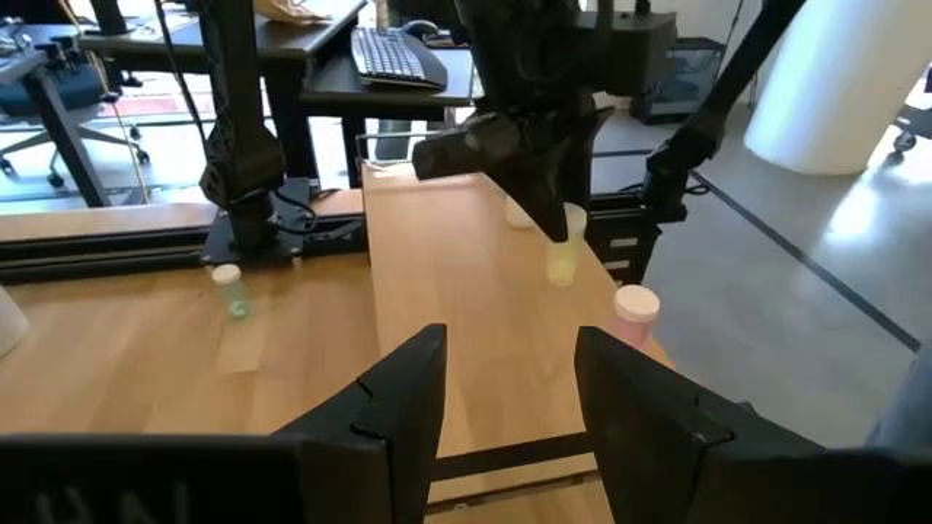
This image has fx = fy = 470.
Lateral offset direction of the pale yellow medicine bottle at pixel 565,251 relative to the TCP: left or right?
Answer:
The answer is right.
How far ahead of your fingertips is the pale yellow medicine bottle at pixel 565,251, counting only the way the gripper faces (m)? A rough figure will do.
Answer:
Roughly 0.24 m.
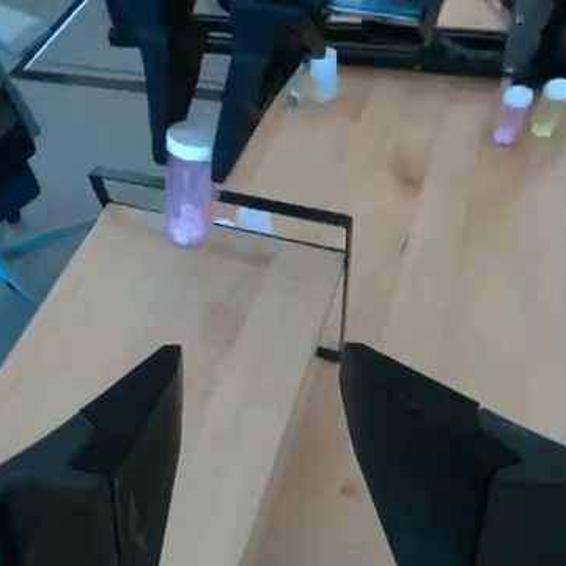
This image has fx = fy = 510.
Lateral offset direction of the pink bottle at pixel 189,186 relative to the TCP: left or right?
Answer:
The answer is left.
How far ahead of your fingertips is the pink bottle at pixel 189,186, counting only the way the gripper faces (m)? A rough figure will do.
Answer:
Roughly 0.15 m.
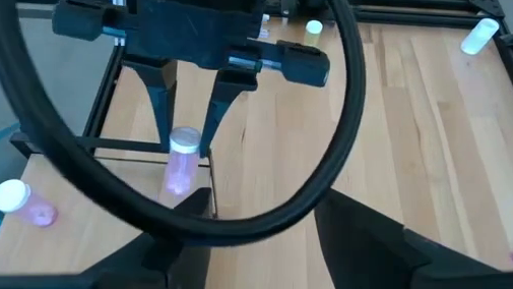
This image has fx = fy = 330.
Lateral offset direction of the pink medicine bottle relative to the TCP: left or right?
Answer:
The answer is left.
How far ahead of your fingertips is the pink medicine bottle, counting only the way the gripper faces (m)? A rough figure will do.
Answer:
Roughly 0.15 m.
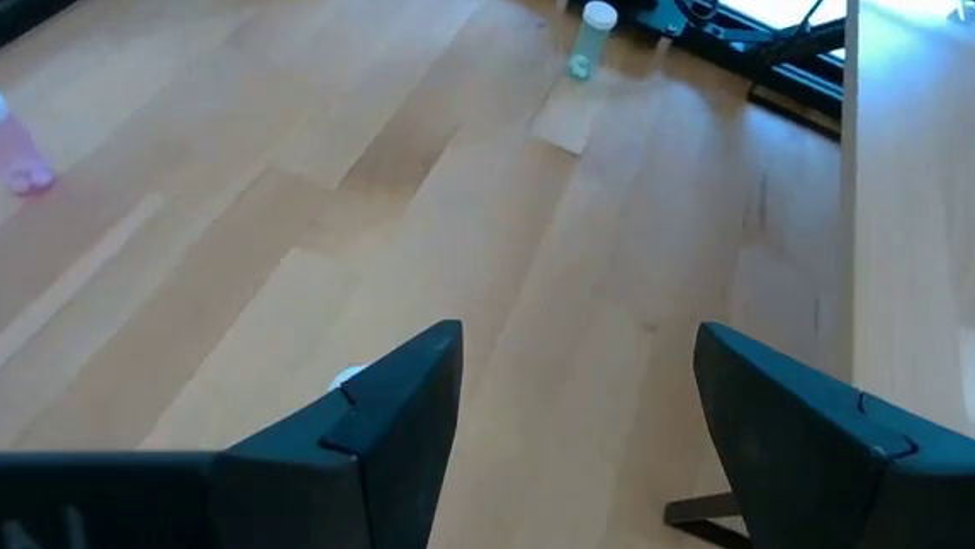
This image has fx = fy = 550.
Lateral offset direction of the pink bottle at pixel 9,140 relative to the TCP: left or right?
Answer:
The answer is left.
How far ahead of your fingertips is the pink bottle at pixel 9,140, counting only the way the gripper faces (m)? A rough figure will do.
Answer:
Roughly 0.20 m.
